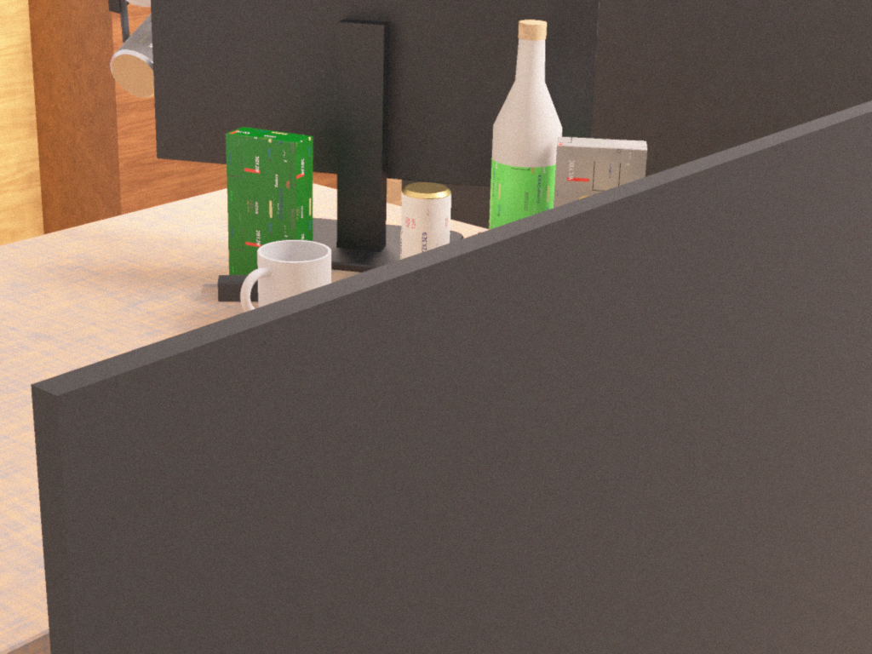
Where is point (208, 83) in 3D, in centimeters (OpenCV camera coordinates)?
(-27.4, -29.2, 180.4)

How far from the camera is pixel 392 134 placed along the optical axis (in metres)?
1.773

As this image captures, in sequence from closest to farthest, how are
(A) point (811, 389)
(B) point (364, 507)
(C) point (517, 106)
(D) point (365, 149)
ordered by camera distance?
(B) point (364, 507) → (A) point (811, 389) → (C) point (517, 106) → (D) point (365, 149)

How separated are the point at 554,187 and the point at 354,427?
78.8cm

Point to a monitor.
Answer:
(363,91)

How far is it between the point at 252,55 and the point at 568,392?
0.871 metres

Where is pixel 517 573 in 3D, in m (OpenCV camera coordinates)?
(0.057, 0.174, 1.060)

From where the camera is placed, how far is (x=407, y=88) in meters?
1.750

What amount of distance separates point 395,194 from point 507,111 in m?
3.241

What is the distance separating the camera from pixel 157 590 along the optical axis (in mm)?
782

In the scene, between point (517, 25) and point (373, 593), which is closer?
point (373, 593)

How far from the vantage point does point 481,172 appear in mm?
1765

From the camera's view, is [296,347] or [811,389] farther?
[811,389]

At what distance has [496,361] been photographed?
974mm

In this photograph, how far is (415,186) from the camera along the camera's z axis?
1614 mm

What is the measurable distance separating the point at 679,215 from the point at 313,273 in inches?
21.20

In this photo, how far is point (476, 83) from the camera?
5.675 ft

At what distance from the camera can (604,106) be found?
210.6 centimetres
